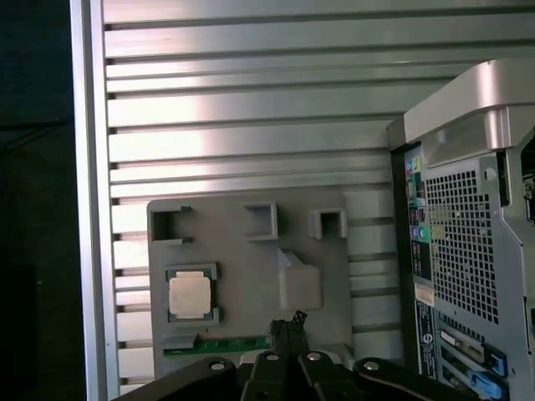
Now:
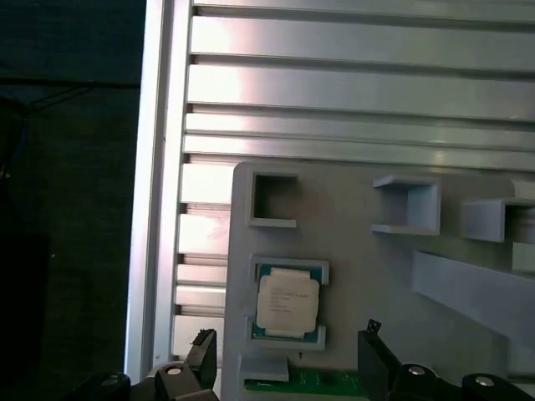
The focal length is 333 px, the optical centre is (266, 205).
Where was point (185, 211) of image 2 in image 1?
[119, 239]
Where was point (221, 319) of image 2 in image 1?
[149, 312]
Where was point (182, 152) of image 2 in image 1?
[111, 198]
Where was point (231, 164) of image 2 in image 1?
[146, 202]
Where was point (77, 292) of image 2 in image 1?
[65, 314]
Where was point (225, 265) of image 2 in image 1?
[148, 274]
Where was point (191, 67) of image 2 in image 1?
[110, 136]
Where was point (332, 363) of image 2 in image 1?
[229, 334]
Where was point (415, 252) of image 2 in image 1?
[278, 250]
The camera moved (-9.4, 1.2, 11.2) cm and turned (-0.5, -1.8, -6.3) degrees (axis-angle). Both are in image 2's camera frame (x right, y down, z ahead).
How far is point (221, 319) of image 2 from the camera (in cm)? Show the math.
In image 1: (149, 312)
Lens distortion: small
Corrected for the turn = (149, 312) rotated by (0.5, 1.8, 6.3) degrees = (150, 295)
Disparity in x = 150 - 221 = -71 px
Pixels from centre = 150 - 266 = -116 px
Depth = (focal length * move right - pixels from centre * move ahead) / disparity = (333 * (-9.4) - (-116) * 11.2) / (-71) = (-3130.2 - (-1299.2)) / (-71) = -1831 / (-71) = 25.8 cm
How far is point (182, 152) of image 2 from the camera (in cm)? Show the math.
In image 1: (111, 198)
Lens distortion: small
Corrected for the turn = (111, 198) rotated by (0.5, 1.8, 6.3) degrees = (125, 179)
Disparity in x = 125 - 182 = -57 px
Pixels from centre = 125 - 266 = -141 px
Depth = (focal length * move right - pixels from centre * move ahead) / disparity = (333 * (-9.4) - (-141) * 11.2) / (-57) = (-3130.2 - (-1579.2)) / (-57) = -1551 / (-57) = 27.2 cm
